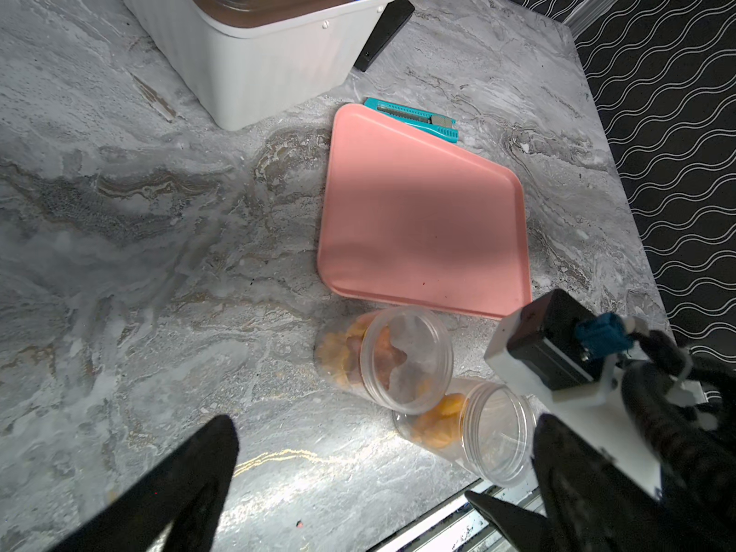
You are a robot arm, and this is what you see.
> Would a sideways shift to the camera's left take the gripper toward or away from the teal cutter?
away from
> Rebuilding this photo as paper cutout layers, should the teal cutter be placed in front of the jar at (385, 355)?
no
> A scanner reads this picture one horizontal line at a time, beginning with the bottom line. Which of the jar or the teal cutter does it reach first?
the jar
